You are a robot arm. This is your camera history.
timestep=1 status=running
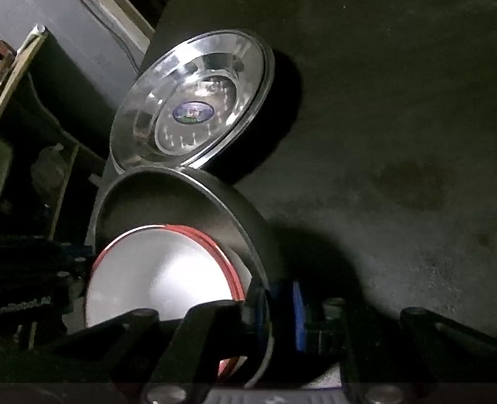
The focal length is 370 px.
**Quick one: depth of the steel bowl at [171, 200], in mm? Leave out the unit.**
176

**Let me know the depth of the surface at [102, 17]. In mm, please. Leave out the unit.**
902

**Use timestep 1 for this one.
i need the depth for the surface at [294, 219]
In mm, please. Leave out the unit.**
230

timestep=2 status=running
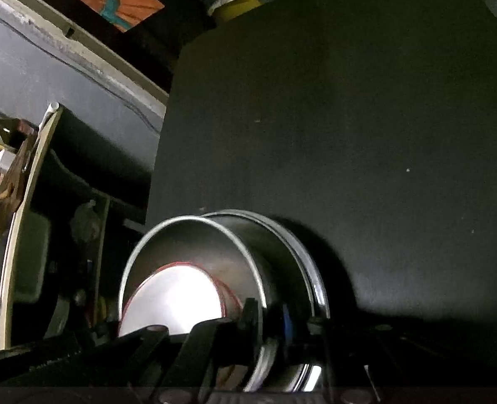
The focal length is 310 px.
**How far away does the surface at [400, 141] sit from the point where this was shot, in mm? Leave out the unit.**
202

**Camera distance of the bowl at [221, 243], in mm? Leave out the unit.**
166

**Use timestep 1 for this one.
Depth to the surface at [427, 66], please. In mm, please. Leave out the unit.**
231

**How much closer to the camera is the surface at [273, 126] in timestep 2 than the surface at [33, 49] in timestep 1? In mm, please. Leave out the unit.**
614

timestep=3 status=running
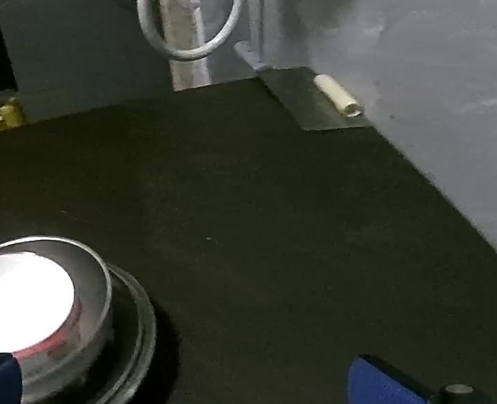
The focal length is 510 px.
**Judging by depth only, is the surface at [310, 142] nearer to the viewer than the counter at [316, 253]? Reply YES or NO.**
NO.

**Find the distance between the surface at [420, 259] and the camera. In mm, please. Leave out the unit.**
375

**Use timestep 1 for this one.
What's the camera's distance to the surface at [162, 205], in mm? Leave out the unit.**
179

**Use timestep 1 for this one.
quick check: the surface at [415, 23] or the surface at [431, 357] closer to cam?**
surface at [431, 357]

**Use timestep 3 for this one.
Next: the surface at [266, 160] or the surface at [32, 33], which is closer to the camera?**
surface at [266, 160]

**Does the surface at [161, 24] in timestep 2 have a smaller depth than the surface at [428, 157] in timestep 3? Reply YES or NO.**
NO.

